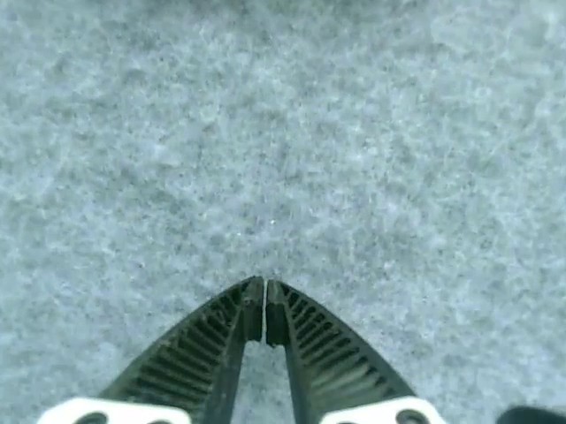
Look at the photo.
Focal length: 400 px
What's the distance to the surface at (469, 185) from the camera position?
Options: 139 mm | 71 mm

139 mm

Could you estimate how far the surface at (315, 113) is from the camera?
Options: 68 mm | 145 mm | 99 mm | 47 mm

145 mm

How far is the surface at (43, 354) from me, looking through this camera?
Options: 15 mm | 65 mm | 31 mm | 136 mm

136 mm

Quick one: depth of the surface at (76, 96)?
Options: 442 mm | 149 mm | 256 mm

149 mm

